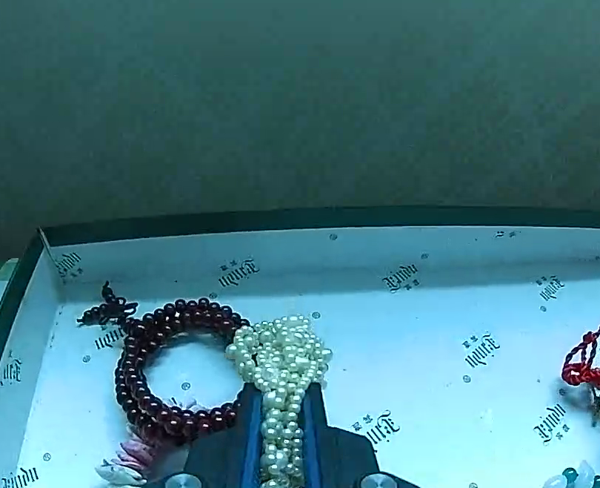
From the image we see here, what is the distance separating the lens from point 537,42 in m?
0.308

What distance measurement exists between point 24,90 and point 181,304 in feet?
0.833

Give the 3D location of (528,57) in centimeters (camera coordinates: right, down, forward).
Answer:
(18.5, -15.5, 31.7)

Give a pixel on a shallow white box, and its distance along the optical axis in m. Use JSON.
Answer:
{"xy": [432, 252], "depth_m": 0.195}

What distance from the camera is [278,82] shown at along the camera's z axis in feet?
1.067

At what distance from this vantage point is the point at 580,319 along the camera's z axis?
0.186 meters

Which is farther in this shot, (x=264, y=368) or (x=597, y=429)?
(x=597, y=429)

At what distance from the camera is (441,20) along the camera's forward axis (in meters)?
0.297

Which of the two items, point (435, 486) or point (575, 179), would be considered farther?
point (575, 179)

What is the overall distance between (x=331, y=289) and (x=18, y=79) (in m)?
0.289

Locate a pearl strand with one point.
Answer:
[284,356]

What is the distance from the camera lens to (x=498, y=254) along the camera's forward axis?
19.9 centimetres

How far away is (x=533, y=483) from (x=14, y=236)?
18.10 inches

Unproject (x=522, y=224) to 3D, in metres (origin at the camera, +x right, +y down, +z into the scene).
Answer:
(0.102, -0.011, 0.192)

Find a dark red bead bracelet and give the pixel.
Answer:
(165, 371)

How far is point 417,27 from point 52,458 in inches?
13.25

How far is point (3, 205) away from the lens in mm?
365

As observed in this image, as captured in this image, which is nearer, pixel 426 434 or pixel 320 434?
pixel 320 434

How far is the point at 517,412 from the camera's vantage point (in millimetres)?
152

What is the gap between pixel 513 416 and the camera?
0.496 feet
